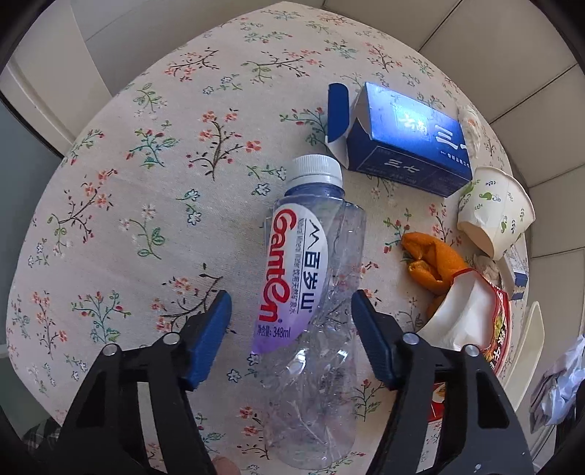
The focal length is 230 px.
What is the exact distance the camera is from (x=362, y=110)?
12.9cm

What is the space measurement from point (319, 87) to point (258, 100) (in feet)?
0.187

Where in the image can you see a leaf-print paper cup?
(493,211)

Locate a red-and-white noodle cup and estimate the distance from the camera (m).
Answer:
(471, 322), 0.098 m

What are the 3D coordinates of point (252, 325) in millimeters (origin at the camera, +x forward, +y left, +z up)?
(129, 24, -53)

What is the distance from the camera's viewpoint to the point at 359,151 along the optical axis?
139mm

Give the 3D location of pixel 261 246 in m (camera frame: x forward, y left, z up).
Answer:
(0.137, 0.019, -0.005)

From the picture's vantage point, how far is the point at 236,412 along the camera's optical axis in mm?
115

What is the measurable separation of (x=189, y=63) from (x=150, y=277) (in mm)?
194

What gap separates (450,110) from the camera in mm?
198

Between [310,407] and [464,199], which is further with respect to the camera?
[464,199]

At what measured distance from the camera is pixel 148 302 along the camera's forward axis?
11.7 centimetres

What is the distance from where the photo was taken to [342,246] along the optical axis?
0.102 meters

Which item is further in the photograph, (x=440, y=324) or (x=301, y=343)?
(x=440, y=324)

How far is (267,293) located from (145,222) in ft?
0.312

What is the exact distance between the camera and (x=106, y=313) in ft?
0.356

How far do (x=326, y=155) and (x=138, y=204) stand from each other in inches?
5.41

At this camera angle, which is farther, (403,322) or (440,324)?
(403,322)

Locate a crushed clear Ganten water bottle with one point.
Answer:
(311, 292)

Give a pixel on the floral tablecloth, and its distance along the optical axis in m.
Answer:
(146, 219), 0.124 m

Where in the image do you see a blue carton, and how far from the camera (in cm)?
[406, 143], 12.7 cm

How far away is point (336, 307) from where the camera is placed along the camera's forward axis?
10.1cm
